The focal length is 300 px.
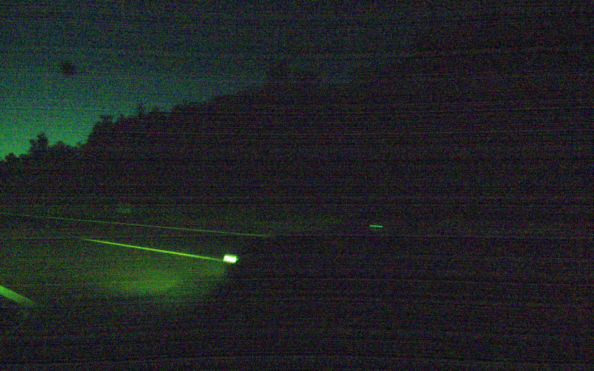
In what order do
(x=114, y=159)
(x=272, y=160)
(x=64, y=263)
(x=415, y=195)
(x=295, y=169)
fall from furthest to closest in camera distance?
1. (x=114, y=159)
2. (x=272, y=160)
3. (x=295, y=169)
4. (x=415, y=195)
5. (x=64, y=263)

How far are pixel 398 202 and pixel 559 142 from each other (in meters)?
8.54

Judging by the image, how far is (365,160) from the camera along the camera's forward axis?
1749 cm

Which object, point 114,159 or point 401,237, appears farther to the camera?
point 114,159

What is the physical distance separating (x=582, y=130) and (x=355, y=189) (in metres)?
11.0

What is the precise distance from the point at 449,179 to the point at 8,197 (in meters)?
64.6

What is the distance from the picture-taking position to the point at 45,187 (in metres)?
45.4

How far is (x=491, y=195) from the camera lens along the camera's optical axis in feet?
45.6

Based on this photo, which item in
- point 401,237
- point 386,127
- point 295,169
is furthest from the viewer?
point 386,127

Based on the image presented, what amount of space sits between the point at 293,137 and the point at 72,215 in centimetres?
1862

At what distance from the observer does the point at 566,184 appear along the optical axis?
41.6 feet

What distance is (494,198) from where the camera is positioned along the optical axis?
13756 mm

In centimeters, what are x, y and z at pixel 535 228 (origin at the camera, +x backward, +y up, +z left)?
(-296, -35, -232)

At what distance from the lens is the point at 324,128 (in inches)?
925

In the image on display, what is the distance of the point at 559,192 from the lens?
12.9 metres

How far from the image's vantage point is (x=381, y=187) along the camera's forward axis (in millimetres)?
16734

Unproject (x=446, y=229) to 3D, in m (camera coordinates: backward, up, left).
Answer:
(-2.81, -0.34, -1.38)

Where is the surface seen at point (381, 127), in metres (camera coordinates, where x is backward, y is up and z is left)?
(-30.16, 6.09, -8.37)

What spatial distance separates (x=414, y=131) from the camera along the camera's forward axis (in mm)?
29889

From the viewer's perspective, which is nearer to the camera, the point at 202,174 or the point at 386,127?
the point at 202,174

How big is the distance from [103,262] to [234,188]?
16.1 meters

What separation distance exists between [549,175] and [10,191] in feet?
231

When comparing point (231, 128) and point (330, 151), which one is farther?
point (231, 128)
